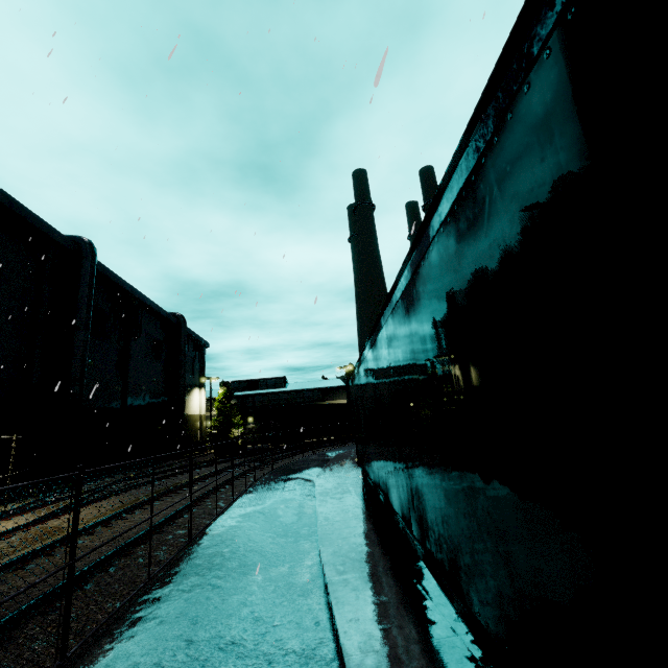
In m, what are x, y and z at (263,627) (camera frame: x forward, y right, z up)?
(4.88, -1.03, -4.29)

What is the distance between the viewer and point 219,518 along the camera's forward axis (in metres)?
10.0

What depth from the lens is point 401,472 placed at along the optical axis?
13.6 feet

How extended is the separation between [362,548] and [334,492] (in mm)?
5365

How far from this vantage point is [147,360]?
33.7 metres

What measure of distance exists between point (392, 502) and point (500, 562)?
3.42m

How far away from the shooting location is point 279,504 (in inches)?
436

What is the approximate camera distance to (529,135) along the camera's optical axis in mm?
1260

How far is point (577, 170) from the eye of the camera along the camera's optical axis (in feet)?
3.44

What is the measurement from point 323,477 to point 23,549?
31.5ft

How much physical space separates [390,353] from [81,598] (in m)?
6.20

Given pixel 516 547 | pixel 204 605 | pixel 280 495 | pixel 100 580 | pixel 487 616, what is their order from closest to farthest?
pixel 516 547 → pixel 487 616 → pixel 204 605 → pixel 100 580 → pixel 280 495

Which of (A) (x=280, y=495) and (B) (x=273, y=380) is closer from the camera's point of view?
(A) (x=280, y=495)

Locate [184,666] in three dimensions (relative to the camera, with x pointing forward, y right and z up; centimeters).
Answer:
(389, -174, -387)

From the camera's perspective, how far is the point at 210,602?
5.21m

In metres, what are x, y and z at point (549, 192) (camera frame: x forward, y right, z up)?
(1.18, 0.76, 0.50)

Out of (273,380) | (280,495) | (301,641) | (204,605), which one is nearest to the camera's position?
(301,641)

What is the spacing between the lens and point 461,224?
6.21 feet

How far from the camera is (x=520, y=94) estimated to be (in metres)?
1.29

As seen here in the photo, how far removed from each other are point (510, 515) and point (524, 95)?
1833 millimetres

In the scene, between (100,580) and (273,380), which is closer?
(100,580)

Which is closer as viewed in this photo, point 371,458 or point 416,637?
point 416,637

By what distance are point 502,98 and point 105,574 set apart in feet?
28.2
